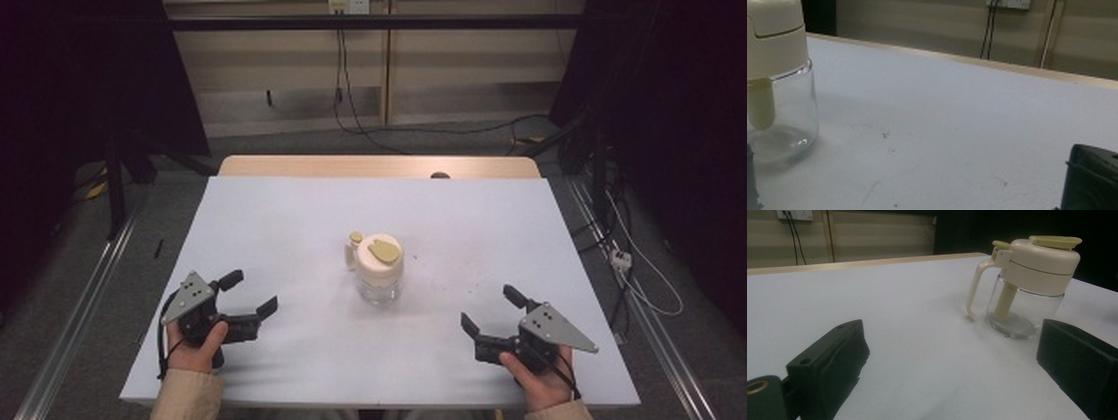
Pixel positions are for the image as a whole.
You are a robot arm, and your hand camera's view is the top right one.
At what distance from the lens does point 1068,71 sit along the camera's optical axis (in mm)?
1503

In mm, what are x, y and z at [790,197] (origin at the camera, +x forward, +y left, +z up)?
(198, 90, -59)

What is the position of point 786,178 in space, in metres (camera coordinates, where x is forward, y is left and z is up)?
(0.215, 0.101, -0.051)

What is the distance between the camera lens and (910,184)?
22.1 centimetres

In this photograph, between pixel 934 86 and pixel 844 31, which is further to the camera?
pixel 844 31

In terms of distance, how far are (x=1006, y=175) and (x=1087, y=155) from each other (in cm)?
16.5

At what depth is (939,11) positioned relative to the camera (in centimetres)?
157.7

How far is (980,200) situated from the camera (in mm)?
213

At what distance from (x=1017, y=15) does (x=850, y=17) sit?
2.676 ft

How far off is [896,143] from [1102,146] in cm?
16.4

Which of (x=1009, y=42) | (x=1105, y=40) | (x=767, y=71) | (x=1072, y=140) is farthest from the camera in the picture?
(x=1009, y=42)

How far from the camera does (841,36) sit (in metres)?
1.793

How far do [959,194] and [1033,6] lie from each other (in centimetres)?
136.7

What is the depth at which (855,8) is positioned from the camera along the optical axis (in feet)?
5.596

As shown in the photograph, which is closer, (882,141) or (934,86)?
(882,141)

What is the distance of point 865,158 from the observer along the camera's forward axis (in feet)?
0.804

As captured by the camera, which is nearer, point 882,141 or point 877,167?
point 877,167

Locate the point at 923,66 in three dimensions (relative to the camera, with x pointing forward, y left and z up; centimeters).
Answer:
(45.0, 1.3, 5.0)

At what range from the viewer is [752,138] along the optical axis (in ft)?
0.672

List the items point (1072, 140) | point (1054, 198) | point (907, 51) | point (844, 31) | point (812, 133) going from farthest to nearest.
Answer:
point (844, 31) > point (907, 51) > point (1072, 140) > point (812, 133) > point (1054, 198)

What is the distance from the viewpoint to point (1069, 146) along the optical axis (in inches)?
11.16

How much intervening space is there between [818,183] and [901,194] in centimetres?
5.7

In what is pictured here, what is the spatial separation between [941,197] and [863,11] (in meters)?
1.622
